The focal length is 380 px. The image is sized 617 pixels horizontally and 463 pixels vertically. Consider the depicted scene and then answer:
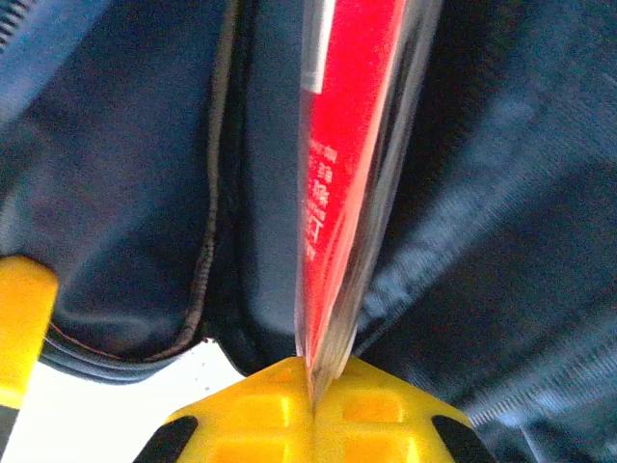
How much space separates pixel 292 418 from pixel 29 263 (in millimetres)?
98

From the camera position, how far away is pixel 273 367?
8.2cm

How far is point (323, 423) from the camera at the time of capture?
0.202 feet

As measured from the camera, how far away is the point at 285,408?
7.0cm

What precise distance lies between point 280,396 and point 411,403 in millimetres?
24

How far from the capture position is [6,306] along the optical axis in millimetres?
105

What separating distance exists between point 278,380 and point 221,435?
1.9 centimetres

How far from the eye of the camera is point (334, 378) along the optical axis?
0.250 ft

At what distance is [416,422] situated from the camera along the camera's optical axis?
0.201 feet

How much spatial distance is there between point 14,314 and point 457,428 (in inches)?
4.61

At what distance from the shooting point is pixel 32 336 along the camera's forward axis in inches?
4.21

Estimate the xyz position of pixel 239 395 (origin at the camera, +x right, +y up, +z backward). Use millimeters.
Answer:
(-13, -31, -71)

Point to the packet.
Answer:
(337, 193)

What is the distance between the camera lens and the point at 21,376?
0.102 metres

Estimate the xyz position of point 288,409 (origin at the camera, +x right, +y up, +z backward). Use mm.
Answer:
(-4, -32, -68)
